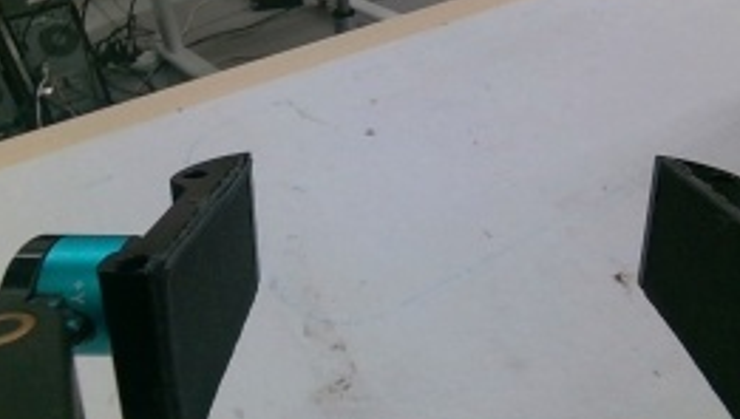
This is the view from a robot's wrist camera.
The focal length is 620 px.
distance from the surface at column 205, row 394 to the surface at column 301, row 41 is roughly seventy-two inches
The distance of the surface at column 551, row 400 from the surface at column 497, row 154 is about five inches.
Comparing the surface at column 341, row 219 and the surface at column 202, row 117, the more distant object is the surface at column 202, row 117.
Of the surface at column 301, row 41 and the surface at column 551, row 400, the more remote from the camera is the surface at column 301, row 41.
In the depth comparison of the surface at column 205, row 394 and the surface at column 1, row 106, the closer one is the surface at column 205, row 394.
